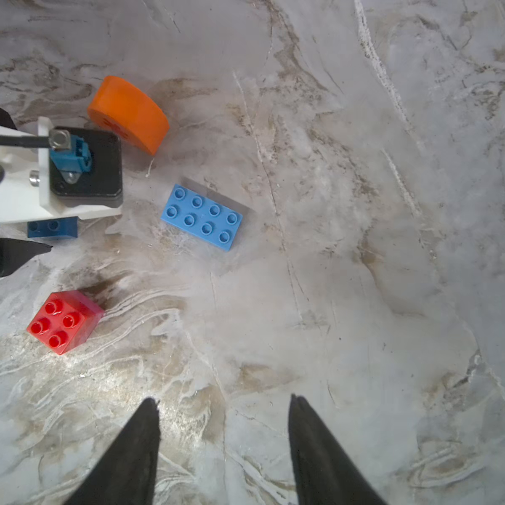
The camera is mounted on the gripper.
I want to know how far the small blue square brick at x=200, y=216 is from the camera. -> 24.1 centimetres
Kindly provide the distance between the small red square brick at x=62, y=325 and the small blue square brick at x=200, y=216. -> 12.9 centimetres
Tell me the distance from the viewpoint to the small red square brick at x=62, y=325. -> 20.7 centimetres
